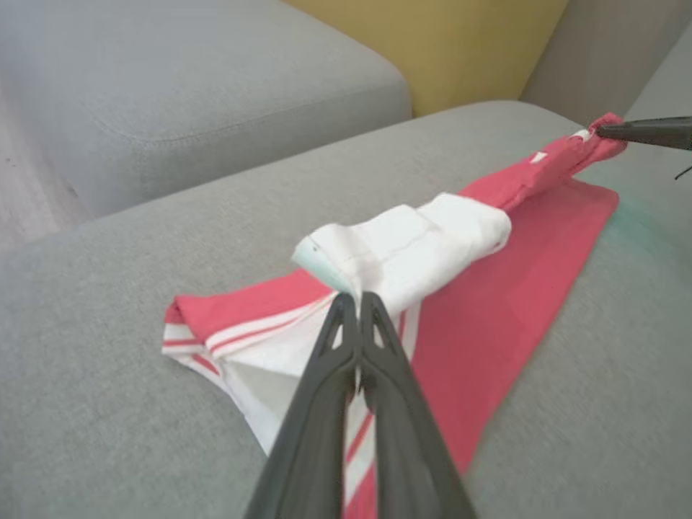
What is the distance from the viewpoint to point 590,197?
1.231 feet

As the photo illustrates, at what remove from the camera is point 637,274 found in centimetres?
31.2

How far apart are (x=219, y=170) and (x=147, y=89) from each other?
0.136m

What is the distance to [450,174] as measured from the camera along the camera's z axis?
0.372 meters

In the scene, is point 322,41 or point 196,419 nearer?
point 196,419

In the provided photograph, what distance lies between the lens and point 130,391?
0.601 ft

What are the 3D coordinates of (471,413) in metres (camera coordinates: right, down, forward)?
(0.072, 0.089, 0.195)

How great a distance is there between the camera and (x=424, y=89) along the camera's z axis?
28.64 inches

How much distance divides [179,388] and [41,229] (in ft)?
2.511

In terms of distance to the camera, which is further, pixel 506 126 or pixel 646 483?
pixel 506 126

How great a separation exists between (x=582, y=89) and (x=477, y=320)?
0.822m

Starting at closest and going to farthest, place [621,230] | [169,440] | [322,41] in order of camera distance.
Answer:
[169,440]
[621,230]
[322,41]

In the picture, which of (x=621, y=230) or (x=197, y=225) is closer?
(x=197, y=225)

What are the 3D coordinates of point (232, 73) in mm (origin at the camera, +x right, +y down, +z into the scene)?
(-161, -264, 510)

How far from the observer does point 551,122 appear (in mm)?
565

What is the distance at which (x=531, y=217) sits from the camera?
328 millimetres

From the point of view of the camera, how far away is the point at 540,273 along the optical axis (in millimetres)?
276

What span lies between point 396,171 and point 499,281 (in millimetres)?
162

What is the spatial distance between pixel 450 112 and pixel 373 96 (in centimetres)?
15.0

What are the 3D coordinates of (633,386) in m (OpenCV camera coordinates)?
(0.202, 0.089, 0.232)

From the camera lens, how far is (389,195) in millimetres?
331

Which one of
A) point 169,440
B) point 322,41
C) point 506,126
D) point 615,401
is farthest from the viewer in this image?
point 322,41

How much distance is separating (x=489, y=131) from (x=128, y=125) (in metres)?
0.459
